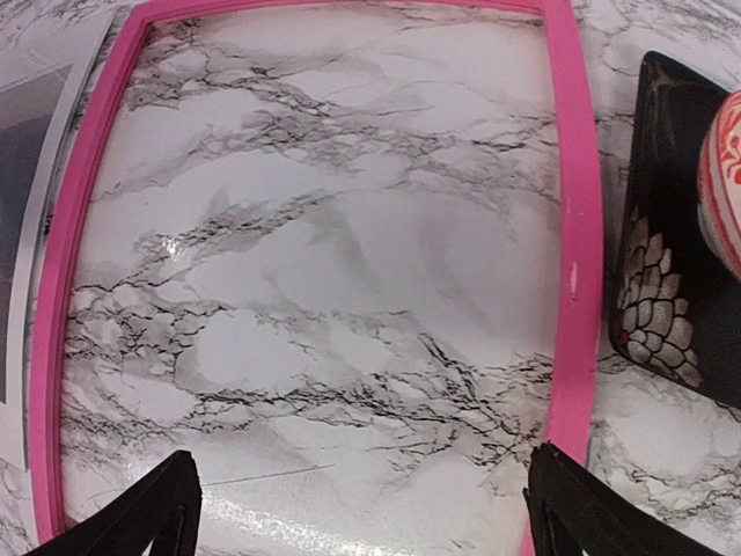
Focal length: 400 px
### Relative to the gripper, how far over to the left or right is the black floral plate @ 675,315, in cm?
Estimate: 16.6 cm to the right.

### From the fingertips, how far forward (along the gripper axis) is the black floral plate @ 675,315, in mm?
77 mm ahead.

